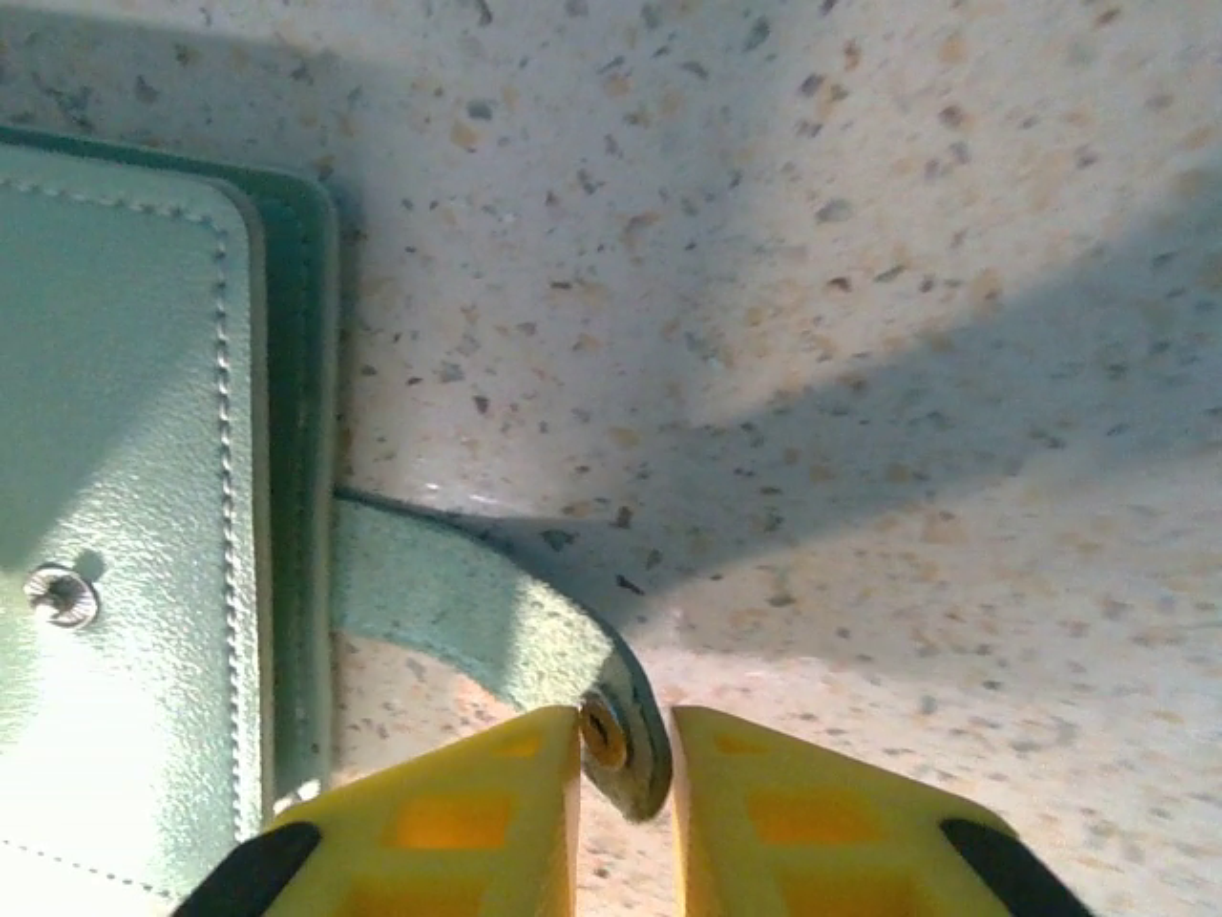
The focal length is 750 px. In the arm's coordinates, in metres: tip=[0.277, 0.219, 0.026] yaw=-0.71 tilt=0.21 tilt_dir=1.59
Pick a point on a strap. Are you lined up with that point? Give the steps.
Strap: at (468, 602)
Where the gripper would land: (628, 724)
Offset right in the picture: about -0.024 m
Offset up in the picture: about 0.011 m
Picture right, in the arm's axes = (cos(yaw), sin(yaw)) = (cos(-0.71), sin(-0.71)) = (0.758, -0.652)
Picture up, in the arm's axes = (-sin(yaw), cos(yaw)) = (0.652, 0.758)
Move = offset right * picture right + offset up * picture up = -0.024 * (0.758, -0.652) + 0.011 * (0.652, 0.758) = (-0.011, 0.024) m
Goal = tip + move = (0.277, 0.219) + (-0.011, 0.024) = (0.266, 0.243) m
Length of the move = sqrt((-0.011)^2 + 0.024^2) = 0.026 m
Lined up (within 0.02 m)? 0.026 >= 0.02, so no
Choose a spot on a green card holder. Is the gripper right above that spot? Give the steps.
Green card holder: at (115, 478)
Where the gripper would land: (628, 724)
Offset right in the picture: about -0.066 m
Offset up in the picture: about 0.031 m
Picture right, in the arm's axes = (cos(yaw), sin(yaw)) = (cos(-0.71), sin(-0.71)) = (0.758, -0.652)
Picture up, in the arm's axes = (-sin(yaw), cos(yaw)) = (0.652, 0.758)
Move = offset right * picture right + offset up * picture up = -0.066 * (0.758, -0.652) + 0.031 * (0.652, 0.758) = (-0.030, 0.067) m
Goal = tip + move = (0.277, 0.219) + (-0.030, 0.067) = (0.247, 0.286) m
Length of the move = sqrt((-0.030)^2 + 0.067^2) = 0.073 m
Lined up (within 0.02 m)? 0.073 >= 0.02, so no
